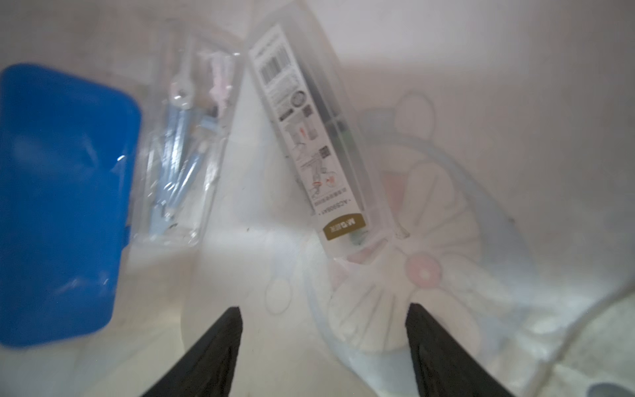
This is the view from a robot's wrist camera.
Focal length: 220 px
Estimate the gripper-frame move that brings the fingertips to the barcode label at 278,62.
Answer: Left 0.025 m, up 0.096 m and forward 0.096 m.
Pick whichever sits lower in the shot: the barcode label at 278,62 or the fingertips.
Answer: The fingertips.
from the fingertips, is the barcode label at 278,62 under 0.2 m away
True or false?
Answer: True.
